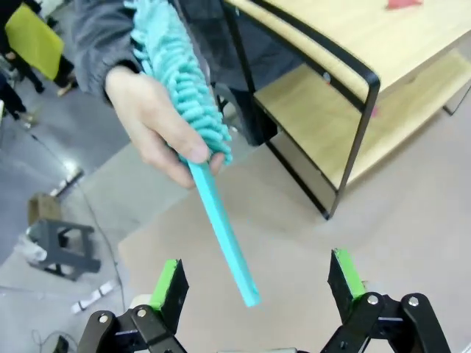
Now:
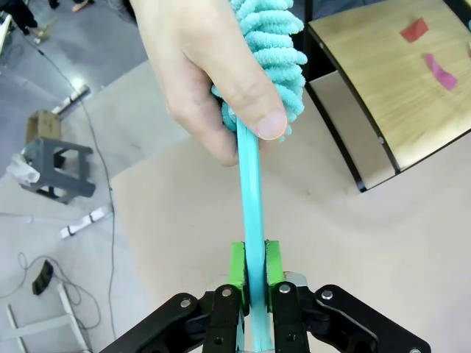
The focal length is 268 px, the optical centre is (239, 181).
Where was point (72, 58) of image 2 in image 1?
[63, 141]
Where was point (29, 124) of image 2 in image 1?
[30, 207]
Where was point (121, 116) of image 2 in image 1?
[117, 194]
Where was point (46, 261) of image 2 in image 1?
[61, 336]
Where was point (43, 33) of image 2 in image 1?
[33, 118]
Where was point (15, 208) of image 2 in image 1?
[24, 288]
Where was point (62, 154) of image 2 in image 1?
[65, 234]
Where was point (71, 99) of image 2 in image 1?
[67, 181]
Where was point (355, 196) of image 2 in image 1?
[322, 224]
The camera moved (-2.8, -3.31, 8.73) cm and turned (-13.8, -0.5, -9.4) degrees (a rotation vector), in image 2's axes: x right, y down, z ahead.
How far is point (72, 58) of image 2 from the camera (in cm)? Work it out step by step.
Same point in image 1: (63, 141)
Lens distortion: too large to triangulate
Depth by eye ≈ 182.6 cm
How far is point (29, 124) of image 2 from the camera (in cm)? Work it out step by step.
Same point in image 1: (30, 207)
Lens distortion: too large to triangulate
Depth by eye ≈ 152.1 cm
